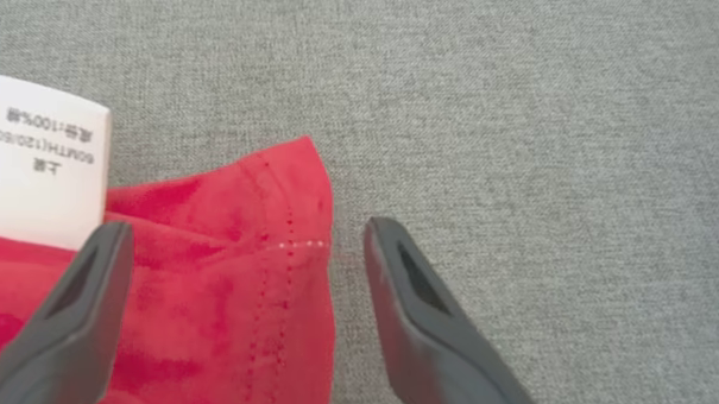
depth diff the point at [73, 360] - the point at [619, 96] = -10.8 centimetres.
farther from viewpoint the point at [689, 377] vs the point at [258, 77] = The point at [258, 77].
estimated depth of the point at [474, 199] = 16.2 centimetres.
